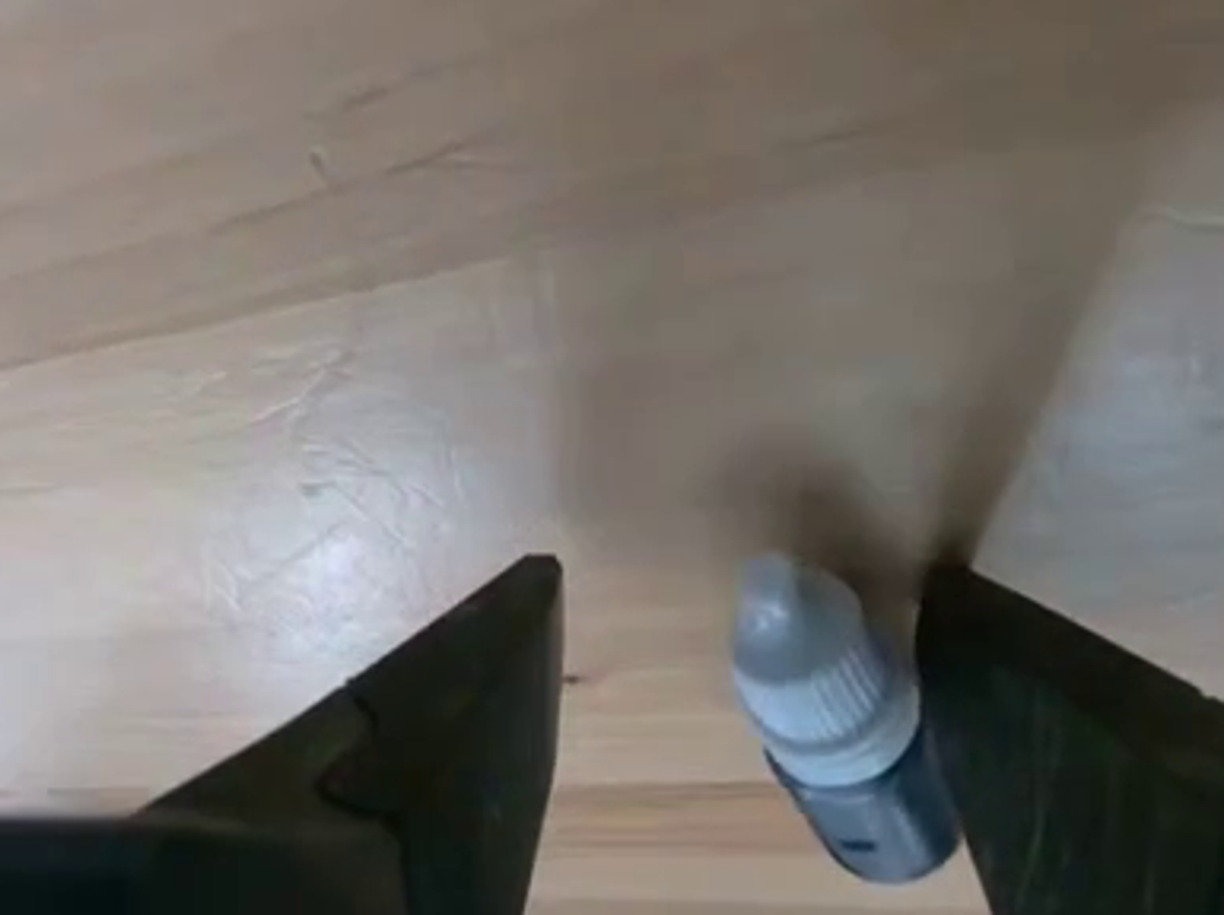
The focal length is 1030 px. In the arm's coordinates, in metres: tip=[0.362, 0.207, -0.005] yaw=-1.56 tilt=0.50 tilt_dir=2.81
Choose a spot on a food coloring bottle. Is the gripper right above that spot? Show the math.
Food coloring bottle: at (834, 732)
Where the gripper would land: (756, 594)
Offset right in the picture ≈ 0.009 m
Offset up in the picture ≈ -0.005 m
Picture right, in the arm's axes = (cos(yaw), sin(yaw)) = (cos(-1.56), sin(-1.56)) = (0.011, -1.000)
Picture up, in the arm's axes = (-sin(yaw), cos(yaw)) = (1.000, 0.011)
Move = offset right × picture right + offset up × picture up = 0.009 × (0.011, -1.000) + (-0.005) × (1.000, 0.011) = (-0.005, -0.009) m
New position = tip + move = (0.362, 0.207) + (-0.005, -0.009) = (0.357, 0.198) m
Distance to move = √((-0.005)² + (-0.009)²) = 0.010 m
Lined up (within 0.02 m)? 0.010 < 0.02, so yes
